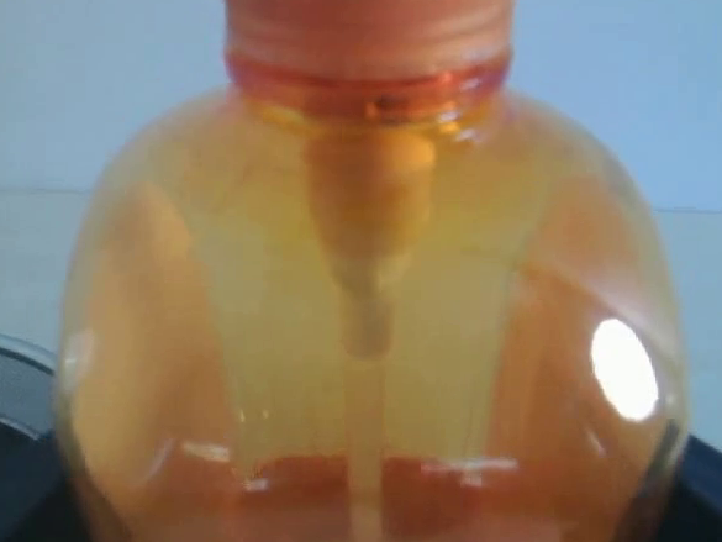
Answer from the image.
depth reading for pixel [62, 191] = 48.9 centimetres
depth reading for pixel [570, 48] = 39.9 centimetres
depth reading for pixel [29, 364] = 23.1 centimetres
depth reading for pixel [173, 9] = 39.7 centimetres
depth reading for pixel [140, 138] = 46.0 centimetres
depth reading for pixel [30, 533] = 6.8 centimetres
